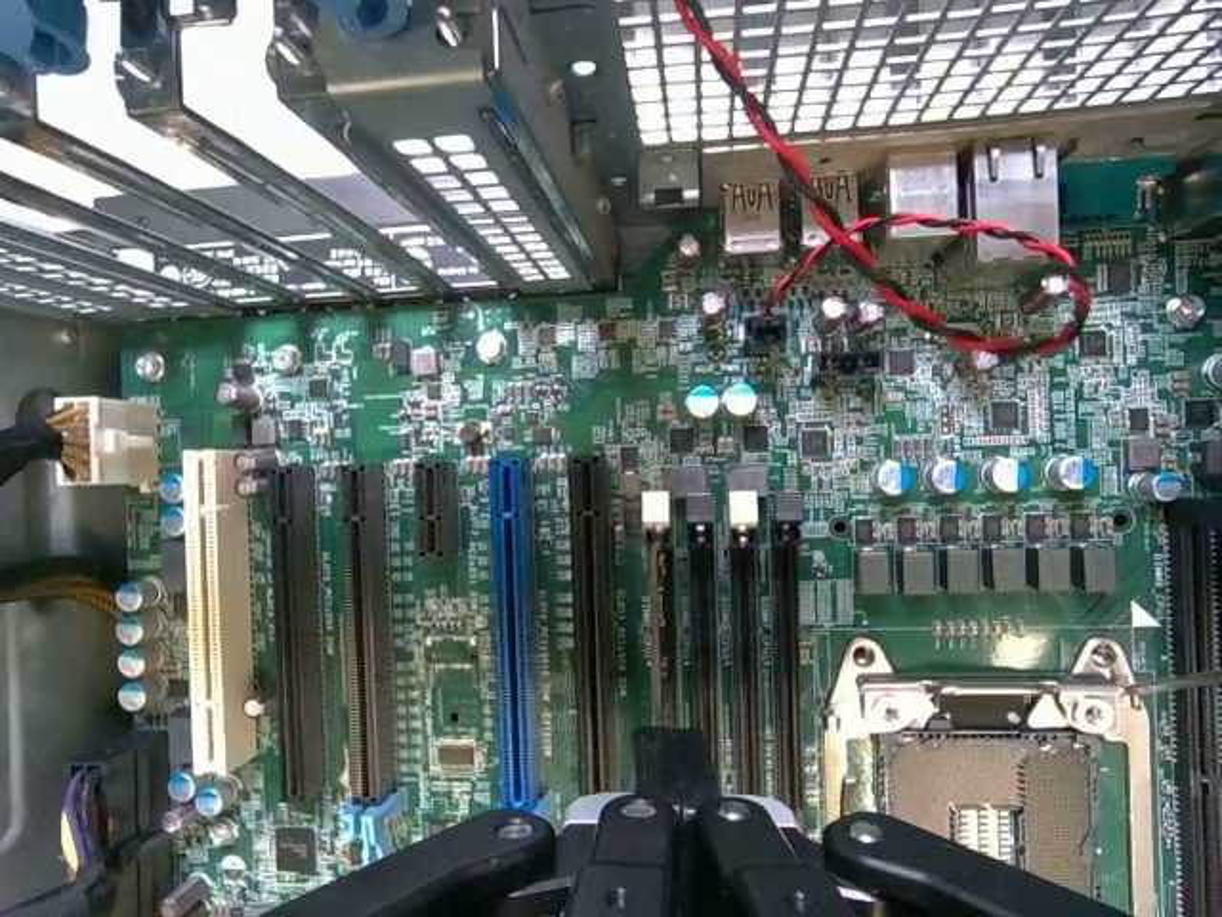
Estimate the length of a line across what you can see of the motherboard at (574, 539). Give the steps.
Actual size ≈ 27.7 cm
Opposite edges: (130, 539), (1173, 539)
Size in the image = 1173 - 130 = 1043 px
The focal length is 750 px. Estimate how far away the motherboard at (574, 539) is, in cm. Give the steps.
Distance = focal length * actual size / size in the image = 750 * 27.7 / 1043 = 19.9 cm
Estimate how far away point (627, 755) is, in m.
0.197
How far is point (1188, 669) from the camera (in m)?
0.174
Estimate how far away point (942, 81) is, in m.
0.135
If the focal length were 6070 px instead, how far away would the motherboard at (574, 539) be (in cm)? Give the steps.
Distance = focal length * actual size / size in the image = 6070 * 27.7 / 1043 = 161.2 cm
